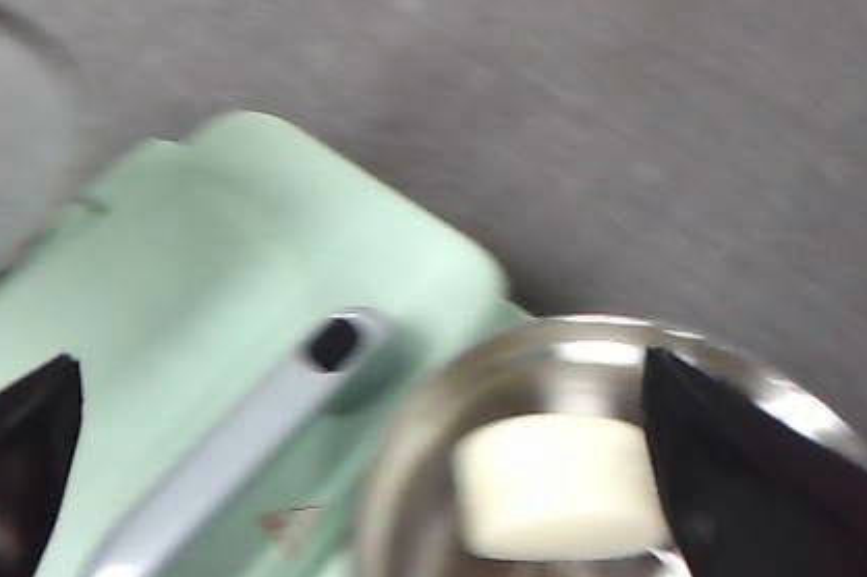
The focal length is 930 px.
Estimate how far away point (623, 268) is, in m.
0.474
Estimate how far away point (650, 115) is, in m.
0.538
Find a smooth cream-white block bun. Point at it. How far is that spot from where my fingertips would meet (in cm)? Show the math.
Where the fingertips would meet: pixel (368, 383), depth: about 12.3 cm
Smooth cream-white block bun: pixel (548, 484), depth: about 28.2 cm
Forward = object depth - fingertip depth = 28.2 - 12.3 = 15.9 cm
Right of the fingertips: about 5.5 cm
Down from the fingertips: about 6.8 cm
Straight-line distance = sqrt(forward^2 + right^2 + down^2) = sqrt(15.9^2 + 5.5^2 + 6.8^2) = 18.1 cm
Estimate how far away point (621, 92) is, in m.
0.551
